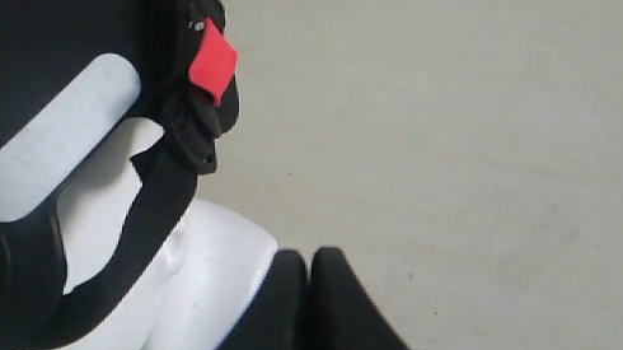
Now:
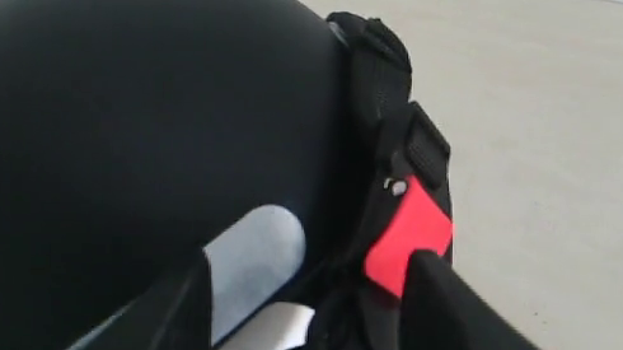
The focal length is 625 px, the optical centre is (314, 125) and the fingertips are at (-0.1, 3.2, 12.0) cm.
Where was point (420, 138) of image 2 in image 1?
out of view
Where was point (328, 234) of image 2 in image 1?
[153, 70]
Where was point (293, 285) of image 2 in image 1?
[138, 106]
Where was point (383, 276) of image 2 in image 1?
[203, 81]
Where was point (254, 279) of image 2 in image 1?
[111, 102]
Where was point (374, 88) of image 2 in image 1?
out of view
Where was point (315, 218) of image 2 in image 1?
[141, 61]
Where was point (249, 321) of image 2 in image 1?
[113, 132]
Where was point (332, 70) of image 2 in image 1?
out of view
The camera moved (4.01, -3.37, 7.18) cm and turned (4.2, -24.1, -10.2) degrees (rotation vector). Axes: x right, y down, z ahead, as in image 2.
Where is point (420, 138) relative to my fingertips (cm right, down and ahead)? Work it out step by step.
In image 1: out of view, so can't triangulate
Depth ≈ 17.0 cm
Right of the camera = (x − centre x) × depth / focal length = (420 − 314) × 17.0 / 625 = 2.9 cm
Down from the camera = (y − centre y) × depth / focal length = (138 − 125) × 17.0 / 625 = 0.4 cm
Offset = (right, down, depth) − fingertips = (2.9, 0.4, 17.0) − (-0.1, 3.2, 12.0) = (3.0, -2.8, 5.0) cm
If I closed now, would that point be between the fingertips? no
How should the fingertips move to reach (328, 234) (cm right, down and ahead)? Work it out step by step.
In image 1: (153, 70)
Lens distortion: small
With the camera's turn undone = (153, 70) rotated by (-4.2, 24.1, 10.2) degrees = (427, 113)
Parallax in y = 113 − 234 = -121 px
Pixels from centre = 113 − 125 = -12 px
Depth = (focal length × move down − pixels from centre × move ahead) / parallax = (625 × (-3.37) − (-12) × 7.18) / (-121) = (-2106.25 − (-86.16)) / (-121) = -2020.09 / (-121) = 16.7 cm
Right of the camera = (x − centre x) × depth / focal length = (328 − 314) × 16.7 / 625 = 0.4 cm
Down from the camera = (y − centre y) × depth / focal length = (234 − 125) × 16.7 / 625 = 2.9 cm
Offset = (right, down, depth) − fingertips = (0.4, 2.9, 16.7) − (-0.1, 3.2, 12.0) = (0.5, -0.3, 4.7) cm
If I closed now, would that point be between the fingertips? no
